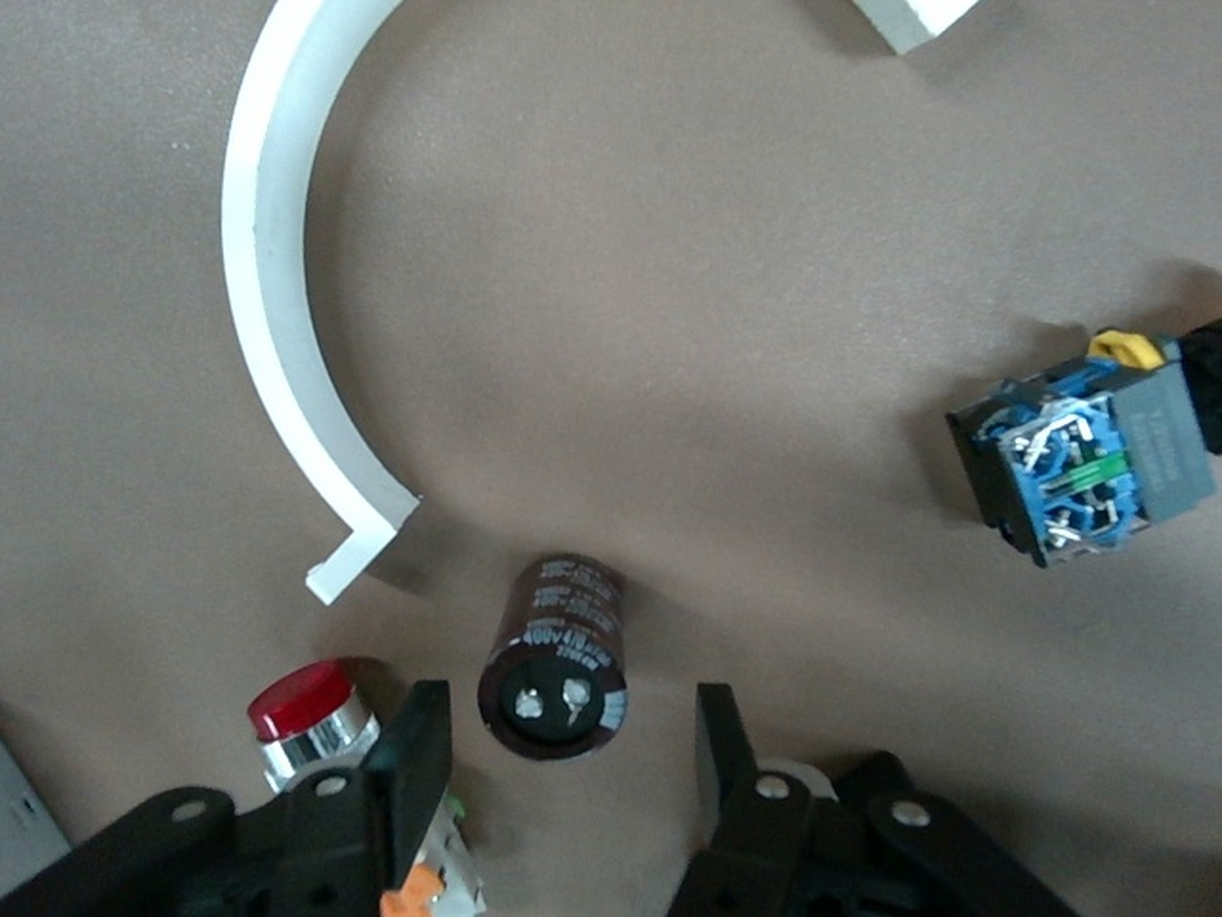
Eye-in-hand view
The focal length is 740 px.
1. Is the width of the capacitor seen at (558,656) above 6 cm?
no
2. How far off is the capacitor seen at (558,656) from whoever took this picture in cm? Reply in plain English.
The depth is 14.5 cm.
